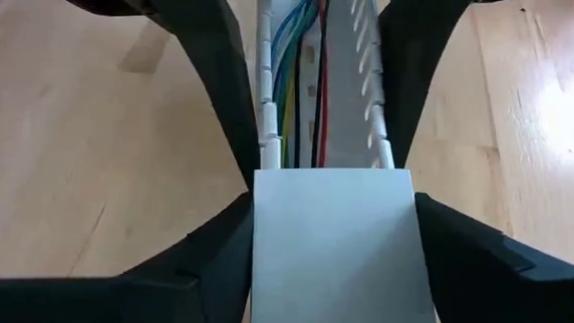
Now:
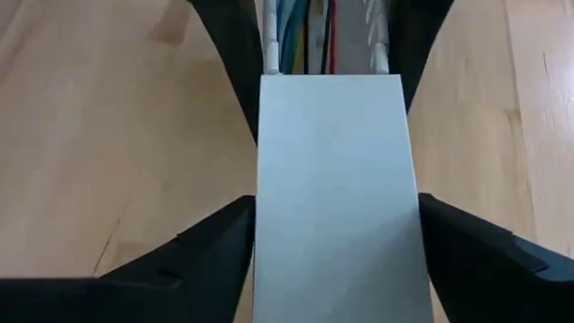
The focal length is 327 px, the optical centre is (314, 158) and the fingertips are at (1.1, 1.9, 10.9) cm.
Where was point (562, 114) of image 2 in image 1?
[538, 151]
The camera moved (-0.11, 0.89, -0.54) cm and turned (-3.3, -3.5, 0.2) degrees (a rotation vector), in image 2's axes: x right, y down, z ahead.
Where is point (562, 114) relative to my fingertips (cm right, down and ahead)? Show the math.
Same point in image 1: (538, 151)
Lens distortion: small
Corrected for the turn = (538, 151) rotated by (3.3, 3.5, -0.2) degrees = (569, 130)
Parallax in y = 130 - 114 = 16 px
Pixels from centre = 130 - 158 = -28 px
Depth = (focal length · move down - pixels from centre · move ahead) / parallax = (327 · 0.89 - (-28) · (-0.54)) / 16 = (291.03 - 15.12) / 16 = 275.91 / 16 = 17.2 cm
Right of the camera ≈ 13.2 cm
Down from the camera ≈ -2.3 cm
Offset = (right, down, depth) - fingertips = (13.2, -2.3, 17.2) - (1.1, 1.9, 10.9) = (12.1, -4.2, 6.3) cm
Between the fingers? no
